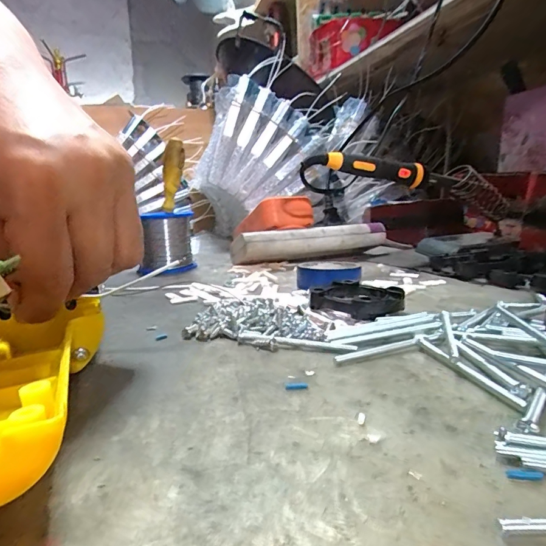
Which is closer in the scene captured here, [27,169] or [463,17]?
[27,169]

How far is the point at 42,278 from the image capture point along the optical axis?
16.0cm

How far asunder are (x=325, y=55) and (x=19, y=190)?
2.553 feet

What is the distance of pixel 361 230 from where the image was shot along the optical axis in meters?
0.461

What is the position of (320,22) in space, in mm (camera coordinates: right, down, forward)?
(96, -509, 818)

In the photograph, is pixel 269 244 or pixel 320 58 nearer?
pixel 269 244

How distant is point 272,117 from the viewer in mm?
593

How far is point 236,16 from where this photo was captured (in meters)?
1.172

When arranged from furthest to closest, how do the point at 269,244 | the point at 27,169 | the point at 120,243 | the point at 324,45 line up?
the point at 324,45 > the point at 269,244 > the point at 120,243 > the point at 27,169

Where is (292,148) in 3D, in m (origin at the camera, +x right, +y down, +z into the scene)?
(0.029, -0.184, 0.598)

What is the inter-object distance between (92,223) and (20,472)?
0.360ft

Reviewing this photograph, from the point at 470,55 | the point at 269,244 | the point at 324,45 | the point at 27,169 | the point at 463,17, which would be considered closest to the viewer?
the point at 27,169

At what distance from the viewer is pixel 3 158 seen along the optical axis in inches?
5.61

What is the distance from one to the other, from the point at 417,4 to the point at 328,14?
0.581 ft

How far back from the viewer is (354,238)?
45.9cm

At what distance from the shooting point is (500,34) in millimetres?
599

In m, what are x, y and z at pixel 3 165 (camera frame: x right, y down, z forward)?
(-0.095, -0.038, 0.142)

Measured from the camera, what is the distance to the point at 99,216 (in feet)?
0.557

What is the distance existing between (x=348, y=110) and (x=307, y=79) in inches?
3.74

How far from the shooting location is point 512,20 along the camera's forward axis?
0.561 metres

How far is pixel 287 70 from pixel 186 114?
0.263m

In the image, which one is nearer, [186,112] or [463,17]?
[463,17]

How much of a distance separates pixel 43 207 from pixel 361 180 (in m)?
0.546
